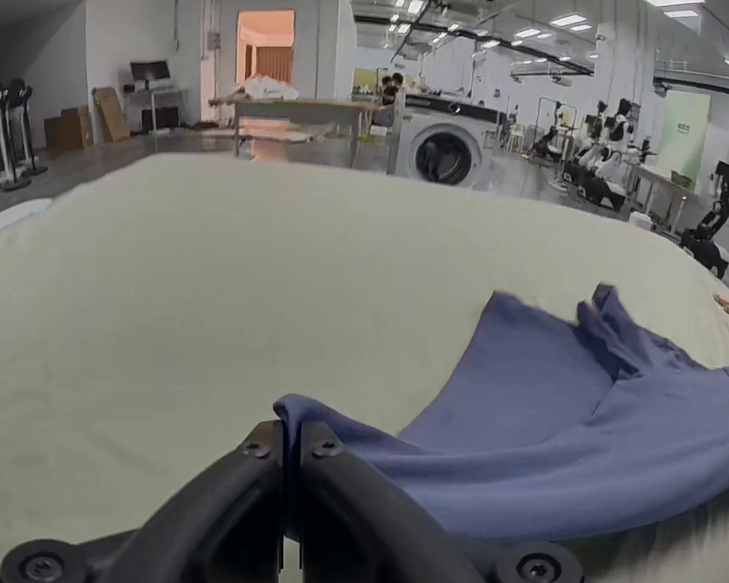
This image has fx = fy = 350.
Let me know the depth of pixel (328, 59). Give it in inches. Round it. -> 222 inches
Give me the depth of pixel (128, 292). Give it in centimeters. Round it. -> 36 centimeters
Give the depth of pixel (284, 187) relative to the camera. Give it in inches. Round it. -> 31 inches
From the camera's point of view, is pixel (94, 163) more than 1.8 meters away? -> Yep
